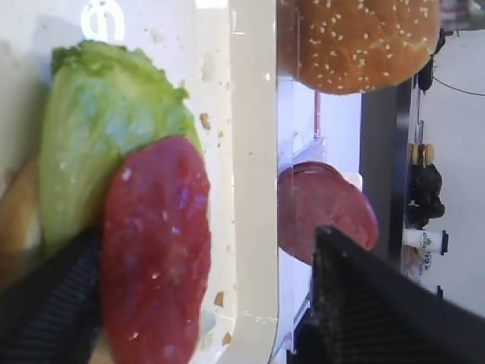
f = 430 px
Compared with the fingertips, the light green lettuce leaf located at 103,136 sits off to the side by 2.8 cm left.
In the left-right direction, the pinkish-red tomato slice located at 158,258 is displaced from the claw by 1.5 cm left.
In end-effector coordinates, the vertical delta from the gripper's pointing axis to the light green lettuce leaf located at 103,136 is 3.4 cm up.
